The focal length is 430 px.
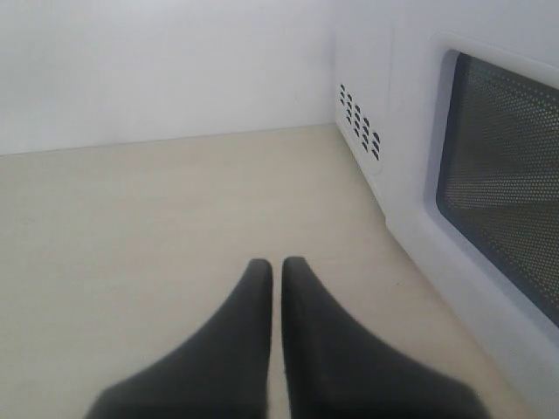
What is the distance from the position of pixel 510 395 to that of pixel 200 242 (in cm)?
28.9

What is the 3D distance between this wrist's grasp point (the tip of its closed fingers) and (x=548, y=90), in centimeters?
17.7

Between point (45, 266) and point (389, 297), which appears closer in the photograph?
point (389, 297)

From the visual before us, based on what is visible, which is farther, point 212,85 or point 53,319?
point 212,85

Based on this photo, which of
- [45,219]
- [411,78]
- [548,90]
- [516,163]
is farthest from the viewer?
[45,219]

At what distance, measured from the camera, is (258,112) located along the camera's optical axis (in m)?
0.656

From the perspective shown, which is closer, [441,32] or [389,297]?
[441,32]

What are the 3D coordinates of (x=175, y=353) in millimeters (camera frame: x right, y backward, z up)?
(-16, -68, -26)

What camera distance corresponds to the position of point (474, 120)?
27.7 centimetres

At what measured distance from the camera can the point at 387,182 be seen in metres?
0.412

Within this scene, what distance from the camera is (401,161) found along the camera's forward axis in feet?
1.236

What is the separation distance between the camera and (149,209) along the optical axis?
1.620ft

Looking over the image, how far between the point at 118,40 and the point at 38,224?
259mm

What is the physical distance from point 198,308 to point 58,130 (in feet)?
1.359

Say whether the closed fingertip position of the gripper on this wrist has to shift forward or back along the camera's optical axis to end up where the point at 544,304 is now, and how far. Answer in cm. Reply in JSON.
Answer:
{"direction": "forward", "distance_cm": 11.8}

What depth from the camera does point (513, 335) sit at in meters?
0.258

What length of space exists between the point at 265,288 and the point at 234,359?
0.031 metres

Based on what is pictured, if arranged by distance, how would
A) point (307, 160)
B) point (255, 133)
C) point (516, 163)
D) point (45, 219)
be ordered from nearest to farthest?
1. point (516, 163)
2. point (45, 219)
3. point (307, 160)
4. point (255, 133)

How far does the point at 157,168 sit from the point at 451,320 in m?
0.403

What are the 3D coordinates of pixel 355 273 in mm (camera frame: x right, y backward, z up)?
(70, -388, -75)

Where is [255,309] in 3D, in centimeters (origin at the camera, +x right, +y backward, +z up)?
(-0.4, -8.6, -2.4)

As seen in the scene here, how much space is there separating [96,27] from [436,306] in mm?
516

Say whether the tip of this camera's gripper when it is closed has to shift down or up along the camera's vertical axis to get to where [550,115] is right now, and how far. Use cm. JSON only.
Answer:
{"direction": "up", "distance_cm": 6.9}

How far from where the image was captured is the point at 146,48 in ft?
1.908

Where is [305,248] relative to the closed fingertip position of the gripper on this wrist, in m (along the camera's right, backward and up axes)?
(0.025, -0.302, -0.025)

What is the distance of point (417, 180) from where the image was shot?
1.184 ft

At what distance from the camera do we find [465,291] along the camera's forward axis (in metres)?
0.303
